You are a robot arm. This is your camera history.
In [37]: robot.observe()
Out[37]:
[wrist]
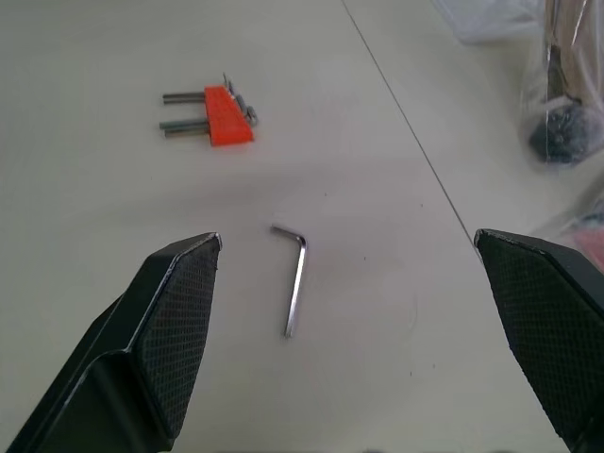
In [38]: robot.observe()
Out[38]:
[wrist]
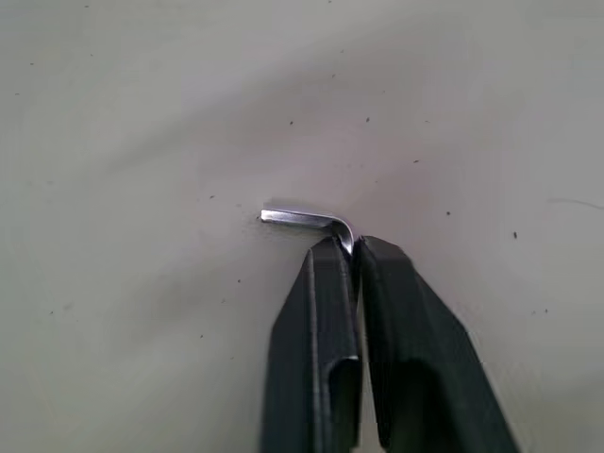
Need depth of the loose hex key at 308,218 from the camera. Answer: 10.6 cm
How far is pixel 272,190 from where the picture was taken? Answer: 10.8 cm
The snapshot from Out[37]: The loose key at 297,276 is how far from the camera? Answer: 25.1 cm
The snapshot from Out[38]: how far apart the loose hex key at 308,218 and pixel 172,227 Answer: 3.9 cm
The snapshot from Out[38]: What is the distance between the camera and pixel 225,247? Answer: 10.4 cm
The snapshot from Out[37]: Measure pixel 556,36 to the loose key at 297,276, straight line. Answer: 38.1 cm
